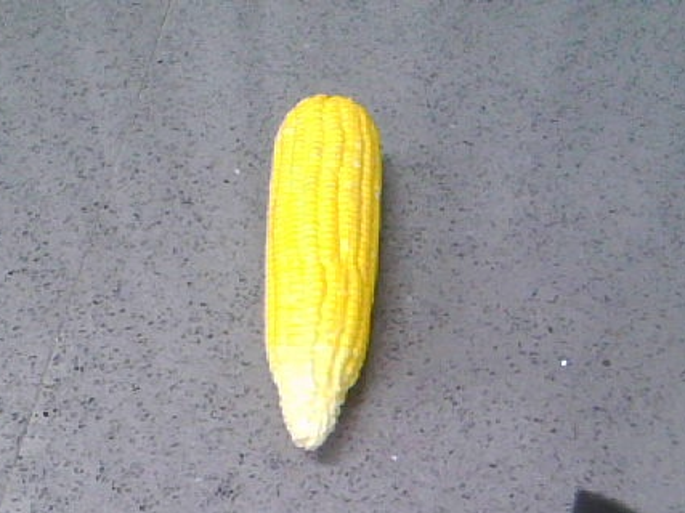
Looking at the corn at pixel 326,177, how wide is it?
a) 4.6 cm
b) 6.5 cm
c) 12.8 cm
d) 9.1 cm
a) 4.6 cm
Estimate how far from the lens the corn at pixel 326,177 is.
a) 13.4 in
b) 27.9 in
a) 13.4 in
